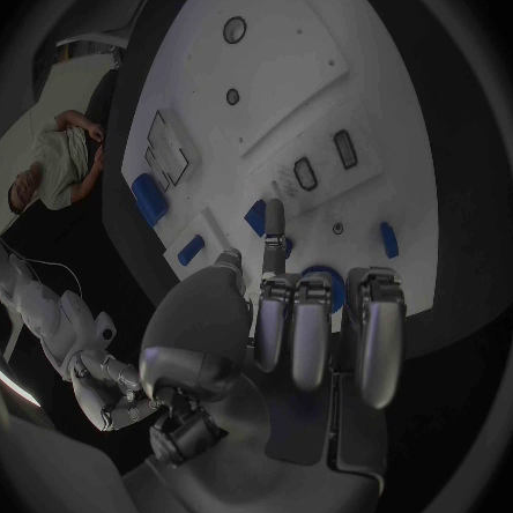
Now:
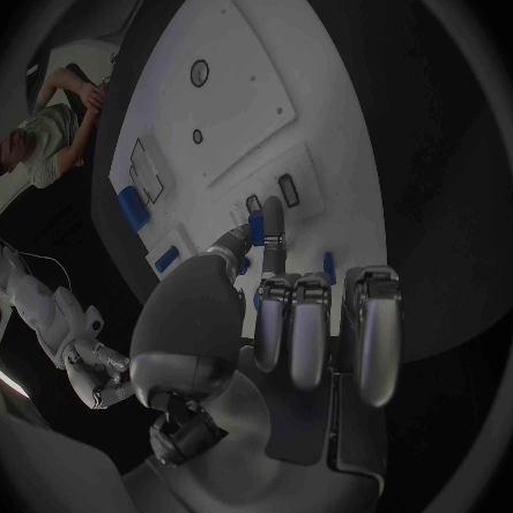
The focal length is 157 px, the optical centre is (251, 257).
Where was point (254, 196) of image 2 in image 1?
[304, 159]
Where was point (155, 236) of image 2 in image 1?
[174, 229]
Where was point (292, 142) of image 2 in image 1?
[344, 98]
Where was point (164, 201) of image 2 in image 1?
[187, 184]
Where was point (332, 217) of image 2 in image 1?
[388, 182]
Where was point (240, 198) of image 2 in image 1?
[287, 163]
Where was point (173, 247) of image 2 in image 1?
[198, 236]
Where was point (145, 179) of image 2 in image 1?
[164, 160]
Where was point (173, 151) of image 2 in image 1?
[200, 122]
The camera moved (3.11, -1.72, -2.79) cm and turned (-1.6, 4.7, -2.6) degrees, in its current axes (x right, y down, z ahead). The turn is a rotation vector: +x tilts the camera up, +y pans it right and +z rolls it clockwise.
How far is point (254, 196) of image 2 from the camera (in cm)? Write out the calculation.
Match in image 1: (304, 159)
Lens distortion: too large to triangulate
Estimated depth ≈ 13.6 cm
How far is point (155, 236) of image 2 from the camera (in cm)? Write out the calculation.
Match in image 1: (174, 229)
Lens distortion: too large to triangulate
Estimated depth ≈ 23.4 cm
